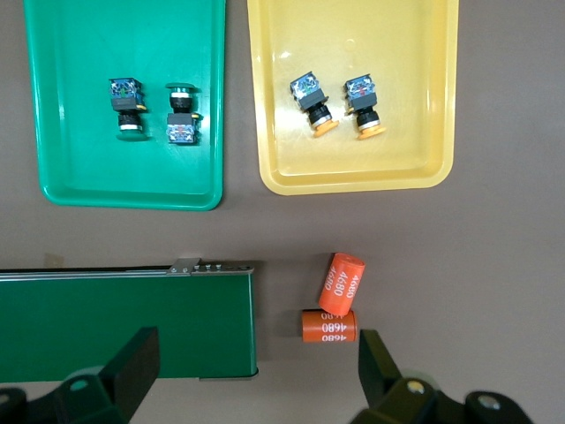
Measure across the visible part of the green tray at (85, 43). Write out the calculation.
Physical size ~ 24.7 cm
Opposite edges: (34, 105), (222, 105)
Size in pixels = 222 - 34 = 188 px
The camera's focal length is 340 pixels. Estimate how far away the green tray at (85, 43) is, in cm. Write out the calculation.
Depth = focal length * physical size / size in pixels = 340 * 24.7 / 188 = 44.7 cm
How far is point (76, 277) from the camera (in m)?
0.446
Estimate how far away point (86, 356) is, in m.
0.465
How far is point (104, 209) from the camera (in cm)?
50.0
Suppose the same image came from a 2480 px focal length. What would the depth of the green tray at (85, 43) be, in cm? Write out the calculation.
Depth = focal length * physical size / size in pixels = 2480 * 24.7 / 188 = 325.8 cm
